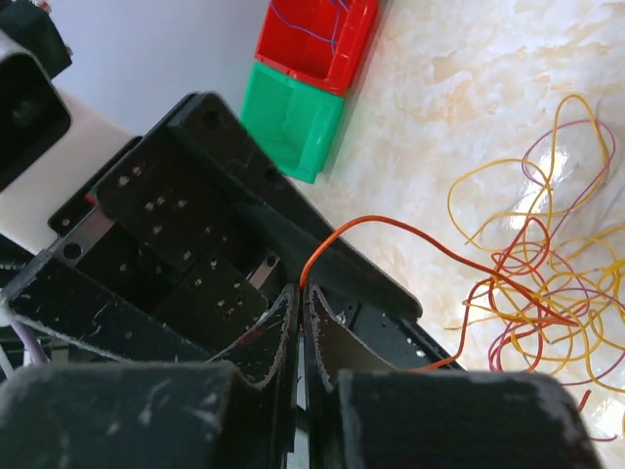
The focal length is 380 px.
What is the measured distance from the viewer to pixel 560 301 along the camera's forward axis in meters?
0.288

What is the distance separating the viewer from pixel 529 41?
1.029 feet

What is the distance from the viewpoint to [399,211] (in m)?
0.428

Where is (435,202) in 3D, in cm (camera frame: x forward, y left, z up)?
(38.9, -12.5, 3.6)

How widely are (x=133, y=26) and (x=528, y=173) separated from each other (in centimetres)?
57.3

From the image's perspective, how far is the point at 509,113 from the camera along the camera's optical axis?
1.071ft

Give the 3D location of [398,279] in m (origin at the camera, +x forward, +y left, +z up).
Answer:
(0.426, -0.096, -0.047)

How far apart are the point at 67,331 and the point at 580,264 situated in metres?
0.316

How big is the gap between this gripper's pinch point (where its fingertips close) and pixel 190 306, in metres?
0.048

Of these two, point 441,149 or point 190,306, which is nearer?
point 190,306

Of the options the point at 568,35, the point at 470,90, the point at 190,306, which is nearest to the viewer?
the point at 190,306

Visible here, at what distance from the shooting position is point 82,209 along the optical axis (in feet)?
0.459

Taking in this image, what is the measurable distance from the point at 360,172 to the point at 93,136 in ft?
1.234

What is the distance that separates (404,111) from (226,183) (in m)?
0.327

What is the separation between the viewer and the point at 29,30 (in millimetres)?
107

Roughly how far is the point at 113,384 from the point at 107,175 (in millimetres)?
119

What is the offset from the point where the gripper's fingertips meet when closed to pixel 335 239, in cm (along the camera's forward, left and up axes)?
(0.3, -1.3, 1.9)

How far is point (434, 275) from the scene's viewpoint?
0.387 metres

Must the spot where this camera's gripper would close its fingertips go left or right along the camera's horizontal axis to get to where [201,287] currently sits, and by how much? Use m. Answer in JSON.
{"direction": "left", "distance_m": 0.043}

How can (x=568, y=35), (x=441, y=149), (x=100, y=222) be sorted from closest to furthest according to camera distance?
1. (x=100, y=222)
2. (x=568, y=35)
3. (x=441, y=149)

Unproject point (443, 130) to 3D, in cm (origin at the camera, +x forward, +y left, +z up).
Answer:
(38.3, -13.2, 10.8)

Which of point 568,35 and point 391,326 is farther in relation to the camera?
point 391,326

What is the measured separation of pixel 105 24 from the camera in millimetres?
547

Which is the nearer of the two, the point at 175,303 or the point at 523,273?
the point at 175,303

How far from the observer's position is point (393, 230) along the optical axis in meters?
0.435

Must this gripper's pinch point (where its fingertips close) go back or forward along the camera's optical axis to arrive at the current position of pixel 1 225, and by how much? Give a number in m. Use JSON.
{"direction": "back", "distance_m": 0.018}

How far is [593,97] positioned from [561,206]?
8.1 centimetres
